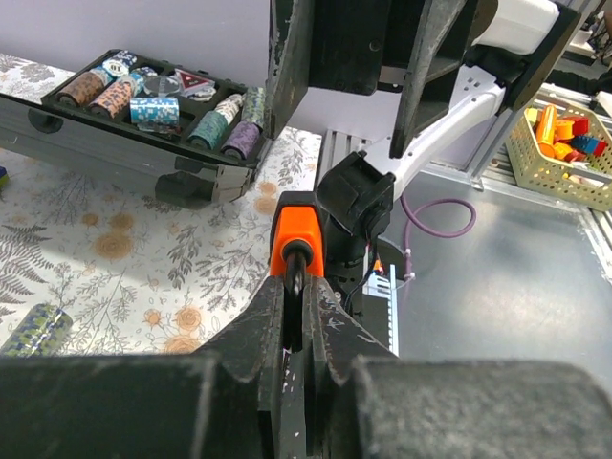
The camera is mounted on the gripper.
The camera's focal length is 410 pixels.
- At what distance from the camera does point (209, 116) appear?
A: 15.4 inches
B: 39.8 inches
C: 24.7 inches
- C
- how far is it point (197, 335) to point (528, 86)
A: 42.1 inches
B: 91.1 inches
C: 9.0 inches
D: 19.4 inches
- D
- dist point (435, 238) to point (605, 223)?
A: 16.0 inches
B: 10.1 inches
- A
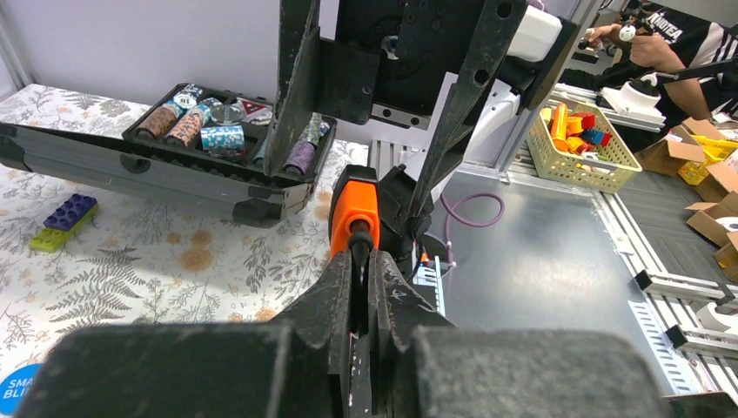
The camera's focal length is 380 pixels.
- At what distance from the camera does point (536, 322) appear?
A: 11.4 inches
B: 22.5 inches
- B
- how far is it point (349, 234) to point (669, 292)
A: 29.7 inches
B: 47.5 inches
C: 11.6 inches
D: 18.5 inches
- A
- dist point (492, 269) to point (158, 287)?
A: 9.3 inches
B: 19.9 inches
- B
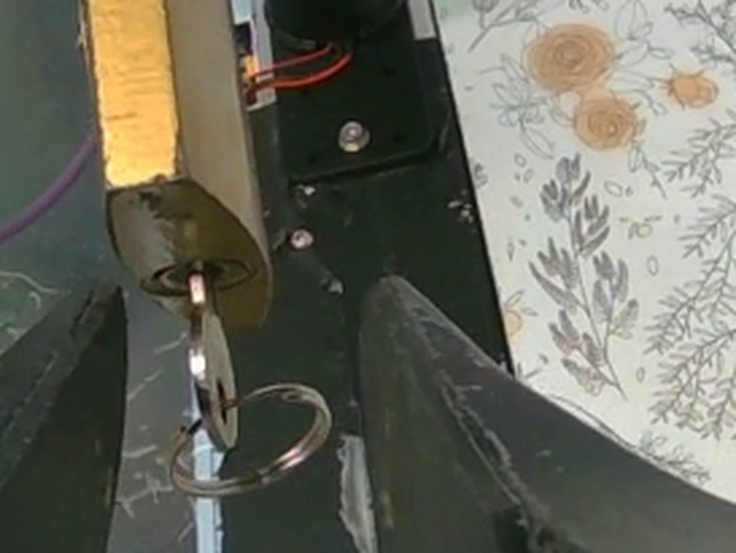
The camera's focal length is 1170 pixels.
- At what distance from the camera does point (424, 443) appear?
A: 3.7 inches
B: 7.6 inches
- A
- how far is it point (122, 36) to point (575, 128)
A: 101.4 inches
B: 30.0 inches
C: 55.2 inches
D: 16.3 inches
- D
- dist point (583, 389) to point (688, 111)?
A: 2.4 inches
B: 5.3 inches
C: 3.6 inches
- B
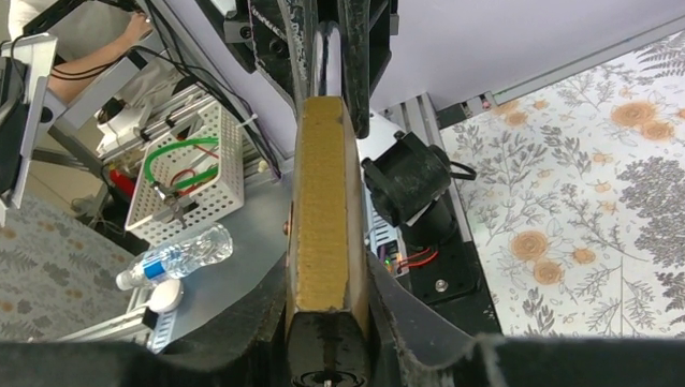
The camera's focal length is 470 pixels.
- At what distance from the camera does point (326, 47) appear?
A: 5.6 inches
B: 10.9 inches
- A
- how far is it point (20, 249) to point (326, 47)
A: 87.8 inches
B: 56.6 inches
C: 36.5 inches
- A
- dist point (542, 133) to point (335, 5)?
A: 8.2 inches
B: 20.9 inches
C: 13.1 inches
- B
